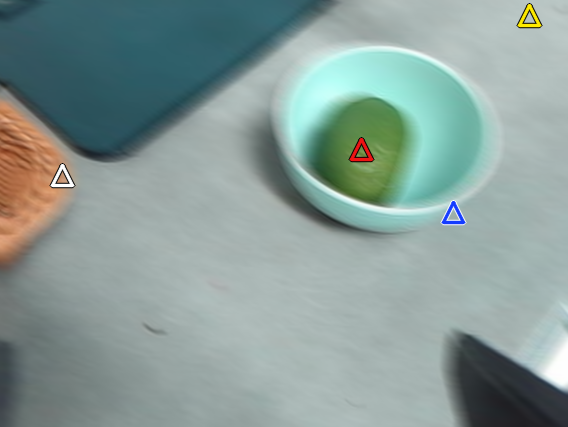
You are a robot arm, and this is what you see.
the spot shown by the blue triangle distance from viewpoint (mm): 419
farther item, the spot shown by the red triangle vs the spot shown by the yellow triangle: spot shown by the yellow triangle
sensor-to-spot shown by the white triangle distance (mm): 334
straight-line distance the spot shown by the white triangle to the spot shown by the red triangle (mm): 164
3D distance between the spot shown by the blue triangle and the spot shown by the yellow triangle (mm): 196
